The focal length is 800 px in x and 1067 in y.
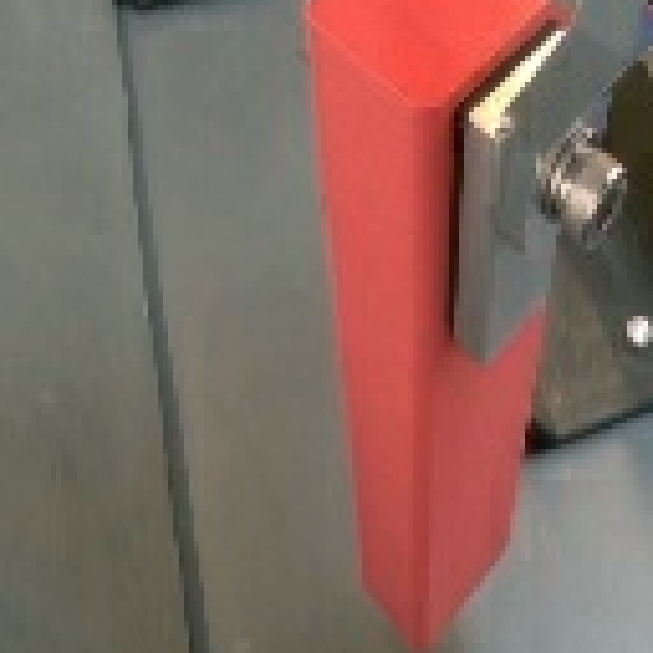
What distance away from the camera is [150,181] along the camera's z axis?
406 mm

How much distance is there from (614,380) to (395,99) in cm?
22.7

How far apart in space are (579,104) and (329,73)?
1.52 inches

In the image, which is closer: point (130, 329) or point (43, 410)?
point (43, 410)

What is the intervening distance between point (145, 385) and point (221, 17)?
205 millimetres

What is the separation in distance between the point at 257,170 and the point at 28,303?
13.1 centimetres

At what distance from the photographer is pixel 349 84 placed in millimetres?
123

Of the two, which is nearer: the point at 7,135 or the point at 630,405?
the point at 630,405

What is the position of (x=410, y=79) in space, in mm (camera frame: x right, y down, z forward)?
(12, -27, 116)

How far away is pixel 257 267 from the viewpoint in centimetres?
37.1

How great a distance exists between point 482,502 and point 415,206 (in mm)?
93

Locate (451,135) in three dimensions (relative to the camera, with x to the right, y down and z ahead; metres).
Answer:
(0.019, -0.021, 0.120)

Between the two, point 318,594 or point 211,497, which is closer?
point 318,594

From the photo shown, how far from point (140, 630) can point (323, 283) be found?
5.73 inches

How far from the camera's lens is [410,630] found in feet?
0.735

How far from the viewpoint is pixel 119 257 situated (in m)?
0.358

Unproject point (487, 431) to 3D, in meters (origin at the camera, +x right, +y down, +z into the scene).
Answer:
(0.037, 0.018, 0.182)

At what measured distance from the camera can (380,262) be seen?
0.141 meters

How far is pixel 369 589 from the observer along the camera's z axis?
0.770 feet

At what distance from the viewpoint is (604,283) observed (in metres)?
0.338

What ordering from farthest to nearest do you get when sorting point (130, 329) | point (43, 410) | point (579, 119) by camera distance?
point (130, 329) > point (43, 410) > point (579, 119)

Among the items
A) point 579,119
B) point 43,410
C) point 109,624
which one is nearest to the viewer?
point 579,119

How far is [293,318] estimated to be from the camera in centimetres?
35.4
